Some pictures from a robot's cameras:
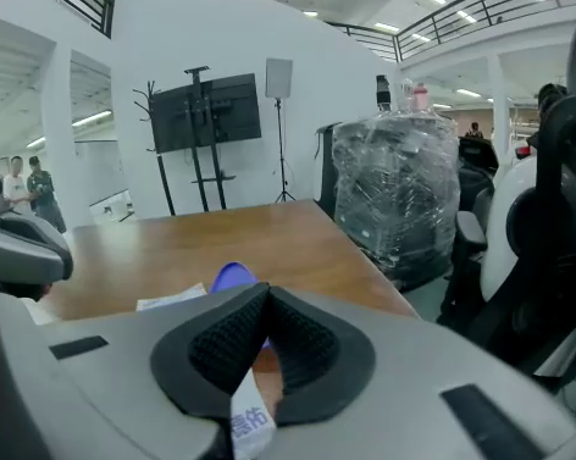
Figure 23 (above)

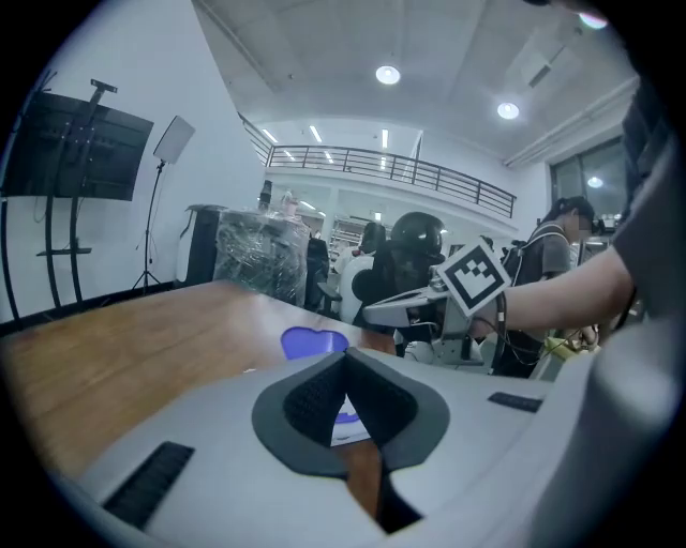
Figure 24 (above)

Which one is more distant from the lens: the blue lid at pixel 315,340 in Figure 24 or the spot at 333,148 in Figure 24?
spot at 333,148 in Figure 24

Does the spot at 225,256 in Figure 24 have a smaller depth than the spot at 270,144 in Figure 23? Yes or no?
yes

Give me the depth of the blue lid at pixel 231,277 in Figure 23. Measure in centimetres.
21

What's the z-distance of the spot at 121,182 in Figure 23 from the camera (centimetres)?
237

